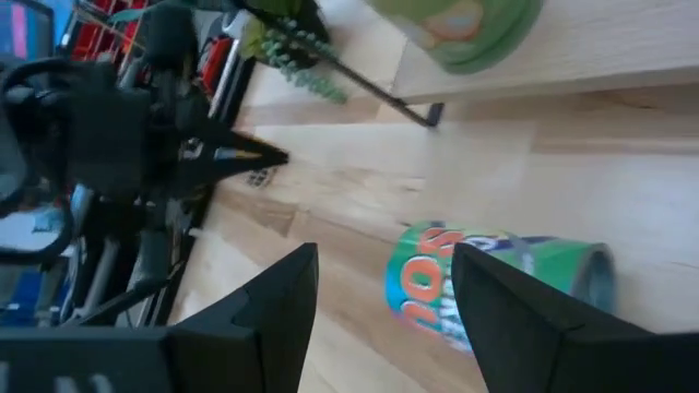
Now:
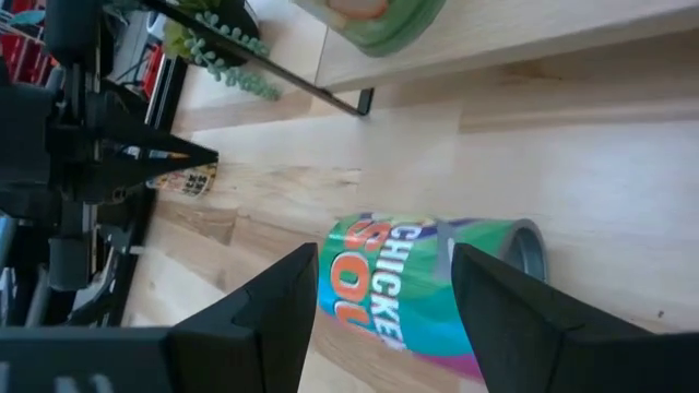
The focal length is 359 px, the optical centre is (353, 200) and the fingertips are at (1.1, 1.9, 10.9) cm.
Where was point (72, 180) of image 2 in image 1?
[164, 178]
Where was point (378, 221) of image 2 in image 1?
[450, 230]
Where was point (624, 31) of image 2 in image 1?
out of view
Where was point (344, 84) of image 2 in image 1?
[421, 97]
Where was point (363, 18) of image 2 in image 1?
[455, 39]
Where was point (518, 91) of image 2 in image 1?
[597, 116]
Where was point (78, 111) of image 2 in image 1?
[168, 114]
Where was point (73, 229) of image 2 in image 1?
[160, 221]
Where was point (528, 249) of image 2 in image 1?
[598, 272]
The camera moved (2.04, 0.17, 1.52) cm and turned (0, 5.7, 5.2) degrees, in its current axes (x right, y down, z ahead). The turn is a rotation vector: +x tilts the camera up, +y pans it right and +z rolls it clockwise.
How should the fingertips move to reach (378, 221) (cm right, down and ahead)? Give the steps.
Match in image 1: (450, 230)
Lens distortion: small
With the camera's turn undone = (450, 230) rotated by (0, -5.7, -5.2) degrees = (415, 222)
Parallax in x = 415 - 378 = 37 px
Pixels from centre = 415 - 353 = 62 px
Depth = (focal length · move right - pixels from centre · move ahead) / parallax = (359 · 2.04 - 62 · 1.52) / 37 = (732.36 - 94.24) / 37 = 638.12 / 37 = 17.2 cm
Right of the camera = (x - centre x) · depth / focal length = (378 - 353) · 17.2 / 359 = 1.2 cm
Down from the camera = (y - centre y) · depth / focal length = (221 - 200) · 17.2 / 359 = 1.0 cm
From the fingertips = (right, down, depth) - fingertips = (1.2, 1.0, 17.2) - (1.1, 1.9, 10.9) = (0.1, -0.9, 6.3) cm
Would the fingertips close on that exact spot? no
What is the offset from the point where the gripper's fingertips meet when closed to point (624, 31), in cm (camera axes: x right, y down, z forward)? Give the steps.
Match in image 1: out of view, so can't triangulate
Estimated depth ≈ 12.1 cm
Right of the camera = (x - centre x) · depth / focal length = (624 - 353) · 12.1 / 359 = 9.1 cm
Down from the camera = (y - centre y) · depth / focal length = (31 - 200) · 12.1 / 359 = -5.7 cm
From the fingertips = (right, down, depth) - fingertips = (9.1, -5.7, 12.1) - (1.1, 1.9, 10.9) = (8.0, -7.6, 1.2) cm
Would the fingertips close on that exact spot? no
